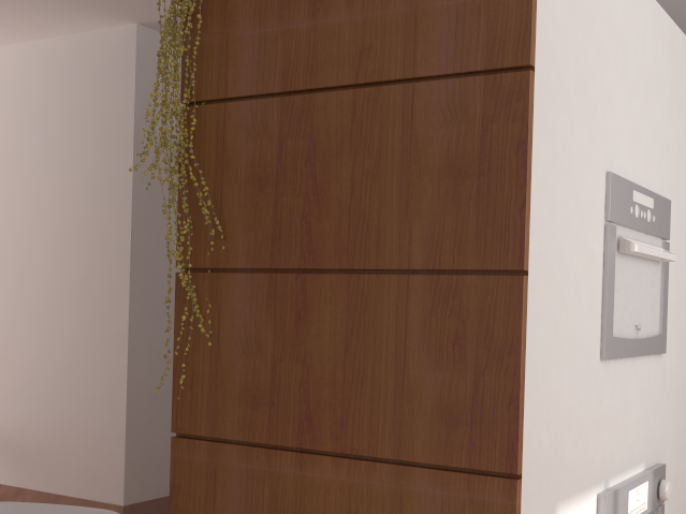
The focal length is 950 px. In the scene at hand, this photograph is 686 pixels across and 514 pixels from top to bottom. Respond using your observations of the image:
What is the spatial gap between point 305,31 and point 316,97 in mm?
152

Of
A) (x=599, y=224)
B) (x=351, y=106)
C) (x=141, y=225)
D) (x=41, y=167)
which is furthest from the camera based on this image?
(x=41, y=167)

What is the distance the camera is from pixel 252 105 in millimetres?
2230

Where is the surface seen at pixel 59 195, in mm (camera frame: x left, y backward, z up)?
(1482, -5071, 317)

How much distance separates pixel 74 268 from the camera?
4.98 meters

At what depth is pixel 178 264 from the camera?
2234 mm

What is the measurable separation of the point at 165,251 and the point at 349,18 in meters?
3.08

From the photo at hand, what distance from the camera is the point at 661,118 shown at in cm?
274

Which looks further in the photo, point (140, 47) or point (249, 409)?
point (140, 47)

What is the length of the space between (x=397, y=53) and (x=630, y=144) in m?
0.78

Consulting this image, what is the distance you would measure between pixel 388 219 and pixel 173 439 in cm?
78

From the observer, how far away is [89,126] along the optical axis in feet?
16.3

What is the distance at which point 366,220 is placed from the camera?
6.72 ft

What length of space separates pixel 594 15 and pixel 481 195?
60cm

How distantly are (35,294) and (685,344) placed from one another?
3449 mm

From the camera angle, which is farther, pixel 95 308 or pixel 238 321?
pixel 95 308

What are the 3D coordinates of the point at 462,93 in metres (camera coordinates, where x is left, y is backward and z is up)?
(-0.24, -1.94, 0.33)

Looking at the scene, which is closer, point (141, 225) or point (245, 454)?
point (245, 454)

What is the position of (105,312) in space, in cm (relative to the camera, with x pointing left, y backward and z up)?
(120, -485, -28)

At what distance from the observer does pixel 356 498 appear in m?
2.02

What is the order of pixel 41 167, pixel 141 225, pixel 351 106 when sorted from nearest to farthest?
pixel 351 106 < pixel 141 225 < pixel 41 167

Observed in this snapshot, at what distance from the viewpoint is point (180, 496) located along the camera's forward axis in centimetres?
228

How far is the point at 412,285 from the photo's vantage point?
6.49ft
